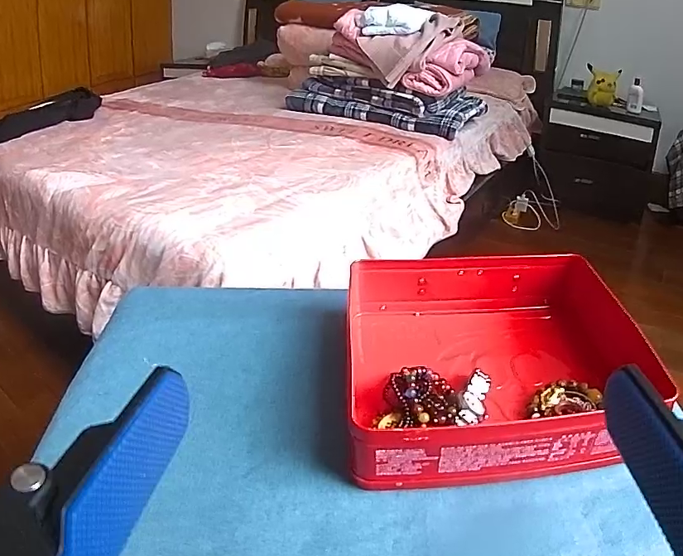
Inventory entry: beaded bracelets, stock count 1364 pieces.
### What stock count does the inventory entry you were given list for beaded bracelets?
The entry lists a stock count of 1364 pieces.

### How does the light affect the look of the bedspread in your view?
Bright light washes out part of the bedspread, making it look almost white.

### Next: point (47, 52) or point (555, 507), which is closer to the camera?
Point (555, 507).

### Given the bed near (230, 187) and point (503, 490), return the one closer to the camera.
Point (503, 490).

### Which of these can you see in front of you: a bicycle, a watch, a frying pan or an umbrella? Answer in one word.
Watch

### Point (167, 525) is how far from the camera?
31.6cm.

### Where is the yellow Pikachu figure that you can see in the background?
On the nightstand

